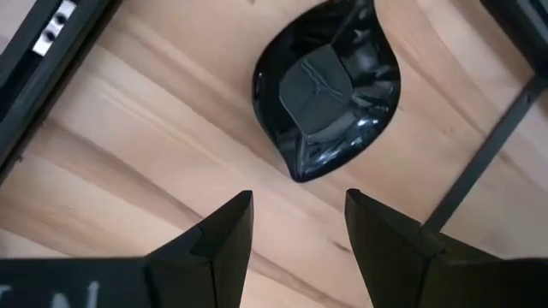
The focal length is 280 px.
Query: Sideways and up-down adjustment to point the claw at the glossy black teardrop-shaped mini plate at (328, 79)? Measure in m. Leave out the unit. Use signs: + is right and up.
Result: 0.016, 0.044
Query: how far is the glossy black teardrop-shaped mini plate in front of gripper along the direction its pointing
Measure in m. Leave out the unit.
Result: 0.048
